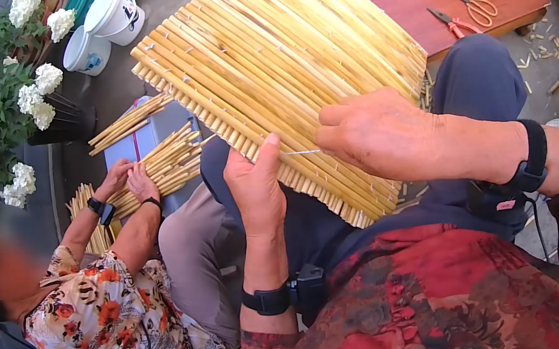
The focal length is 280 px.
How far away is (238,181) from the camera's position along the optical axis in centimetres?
29.5

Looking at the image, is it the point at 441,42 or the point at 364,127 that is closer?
the point at 364,127

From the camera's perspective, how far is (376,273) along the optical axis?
0.959 ft

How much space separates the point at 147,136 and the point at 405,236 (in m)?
0.81

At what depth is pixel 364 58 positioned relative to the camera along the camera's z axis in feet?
1.36

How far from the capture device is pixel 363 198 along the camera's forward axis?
37.9 cm

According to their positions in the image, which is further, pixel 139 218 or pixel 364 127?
pixel 139 218

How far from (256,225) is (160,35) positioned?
0.773ft

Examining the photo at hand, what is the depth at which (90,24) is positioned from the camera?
97.2 centimetres

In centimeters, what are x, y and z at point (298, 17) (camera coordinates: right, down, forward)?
(2.7, -23.4, 36.7)

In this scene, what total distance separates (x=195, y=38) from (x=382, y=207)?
348 millimetres

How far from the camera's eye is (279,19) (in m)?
0.35

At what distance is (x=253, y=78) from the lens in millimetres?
314

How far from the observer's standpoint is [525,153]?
0.16 m

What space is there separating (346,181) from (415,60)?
1.050 feet

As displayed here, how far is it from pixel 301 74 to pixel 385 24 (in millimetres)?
256

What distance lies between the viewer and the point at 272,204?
0.29 meters

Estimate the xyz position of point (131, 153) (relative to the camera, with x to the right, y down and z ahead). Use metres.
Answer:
(-0.507, -0.059, 0.849)

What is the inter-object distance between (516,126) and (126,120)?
100.2 centimetres

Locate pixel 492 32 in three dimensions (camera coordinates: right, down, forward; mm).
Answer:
(510, -326, 447)
